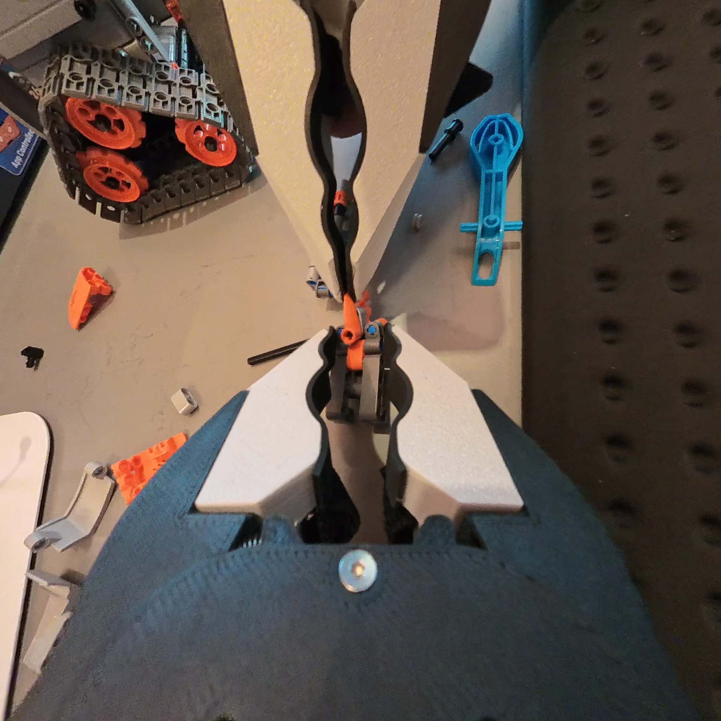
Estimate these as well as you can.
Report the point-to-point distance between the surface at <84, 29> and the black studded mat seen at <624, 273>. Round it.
roughly 29 centimetres
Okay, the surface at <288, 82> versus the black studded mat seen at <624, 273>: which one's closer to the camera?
the surface at <288, 82>
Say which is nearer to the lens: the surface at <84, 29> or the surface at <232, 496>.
the surface at <232, 496>
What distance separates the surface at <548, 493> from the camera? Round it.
roughly 6 centimetres
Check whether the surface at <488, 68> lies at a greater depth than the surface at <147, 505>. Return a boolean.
true
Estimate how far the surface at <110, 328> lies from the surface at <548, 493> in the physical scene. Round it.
roughly 27 centimetres
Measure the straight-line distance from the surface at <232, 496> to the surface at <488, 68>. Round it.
roughly 26 centimetres
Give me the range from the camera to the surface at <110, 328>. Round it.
roughly 21 centimetres
